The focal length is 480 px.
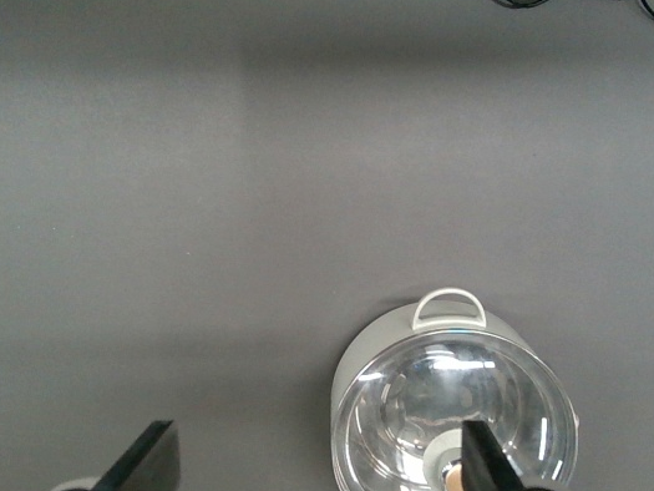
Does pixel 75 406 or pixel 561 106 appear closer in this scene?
pixel 561 106

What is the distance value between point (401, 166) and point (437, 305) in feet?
0.548

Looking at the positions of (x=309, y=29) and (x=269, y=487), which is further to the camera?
(x=269, y=487)

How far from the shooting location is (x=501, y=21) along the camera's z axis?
1.792 ft

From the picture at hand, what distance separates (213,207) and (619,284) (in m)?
0.497

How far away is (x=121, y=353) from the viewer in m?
0.598

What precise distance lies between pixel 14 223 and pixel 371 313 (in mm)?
443

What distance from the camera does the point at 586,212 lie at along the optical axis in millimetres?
561

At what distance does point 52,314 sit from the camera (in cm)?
59.6

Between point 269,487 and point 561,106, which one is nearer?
point 561,106

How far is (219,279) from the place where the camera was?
0.584 m

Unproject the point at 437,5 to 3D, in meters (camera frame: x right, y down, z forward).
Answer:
(0.125, -0.269, 0.547)

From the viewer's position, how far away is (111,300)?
1.942 feet

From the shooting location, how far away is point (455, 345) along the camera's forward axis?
522 millimetres

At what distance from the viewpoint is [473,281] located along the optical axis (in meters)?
0.574

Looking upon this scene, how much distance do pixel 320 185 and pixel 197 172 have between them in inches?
5.71

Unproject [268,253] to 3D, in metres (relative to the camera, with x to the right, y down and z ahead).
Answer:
(-0.069, 0.010, 0.579)
